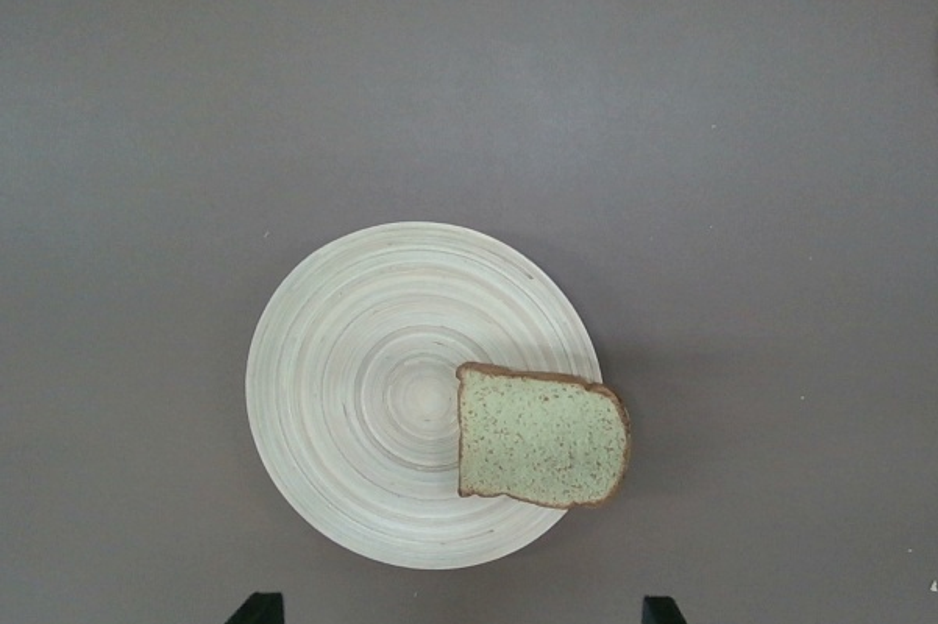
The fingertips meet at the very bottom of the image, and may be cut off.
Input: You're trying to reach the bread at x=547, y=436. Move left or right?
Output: right
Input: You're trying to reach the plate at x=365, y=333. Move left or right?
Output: left
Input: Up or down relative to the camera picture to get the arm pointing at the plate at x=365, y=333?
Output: up
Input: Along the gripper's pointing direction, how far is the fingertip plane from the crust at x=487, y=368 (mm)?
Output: 337
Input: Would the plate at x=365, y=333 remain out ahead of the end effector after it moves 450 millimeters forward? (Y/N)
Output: N
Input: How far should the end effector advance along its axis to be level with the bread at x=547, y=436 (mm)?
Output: 320
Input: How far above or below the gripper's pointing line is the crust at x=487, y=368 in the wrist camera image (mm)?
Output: 42 up
